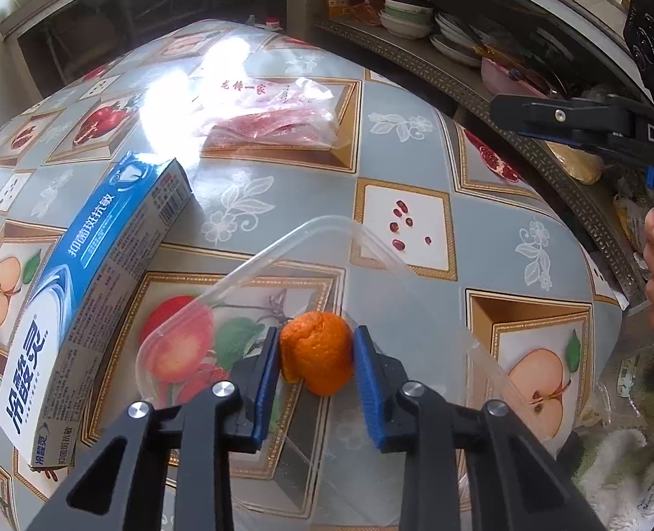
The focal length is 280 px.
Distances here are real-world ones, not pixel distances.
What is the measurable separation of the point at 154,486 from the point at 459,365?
0.148m

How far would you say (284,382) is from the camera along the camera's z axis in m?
0.127

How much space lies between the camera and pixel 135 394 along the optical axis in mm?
112

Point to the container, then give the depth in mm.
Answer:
(405,299), 152 mm

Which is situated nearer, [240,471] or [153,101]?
[240,471]

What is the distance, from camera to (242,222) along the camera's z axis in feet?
0.538

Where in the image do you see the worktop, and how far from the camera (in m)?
(489, 235), 0.175 m

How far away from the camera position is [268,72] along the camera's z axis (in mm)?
249

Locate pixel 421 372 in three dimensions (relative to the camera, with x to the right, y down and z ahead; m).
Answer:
(0.049, 0.055, 0.134)

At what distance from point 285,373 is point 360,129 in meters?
0.189

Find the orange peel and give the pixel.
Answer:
(318,358)

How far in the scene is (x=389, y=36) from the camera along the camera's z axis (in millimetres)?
626

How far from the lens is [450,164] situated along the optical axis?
200 millimetres

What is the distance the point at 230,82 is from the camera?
0.782ft

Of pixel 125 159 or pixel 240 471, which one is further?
pixel 125 159

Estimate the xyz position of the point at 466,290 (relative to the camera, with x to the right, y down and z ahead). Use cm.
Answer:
(8.5, 1.5, 15.7)

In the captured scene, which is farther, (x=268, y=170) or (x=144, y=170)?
(x=268, y=170)

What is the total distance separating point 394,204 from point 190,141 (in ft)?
0.540

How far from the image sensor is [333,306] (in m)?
0.146

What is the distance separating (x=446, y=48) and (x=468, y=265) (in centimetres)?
77.4
